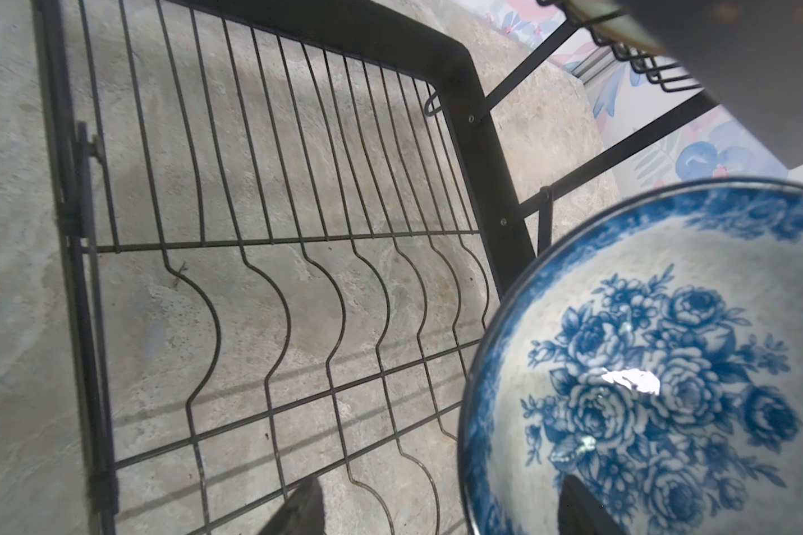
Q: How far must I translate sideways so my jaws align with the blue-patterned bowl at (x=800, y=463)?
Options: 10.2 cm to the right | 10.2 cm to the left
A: 10.2 cm to the right
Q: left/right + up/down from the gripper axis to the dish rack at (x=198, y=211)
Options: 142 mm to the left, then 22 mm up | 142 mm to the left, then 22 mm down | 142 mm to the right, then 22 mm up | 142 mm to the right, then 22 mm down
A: 142 mm to the left, then 22 mm up
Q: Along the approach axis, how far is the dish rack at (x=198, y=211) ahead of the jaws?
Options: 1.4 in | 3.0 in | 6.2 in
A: 6.2 in
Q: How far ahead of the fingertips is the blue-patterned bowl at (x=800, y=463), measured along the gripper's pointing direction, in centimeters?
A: 1.1 cm
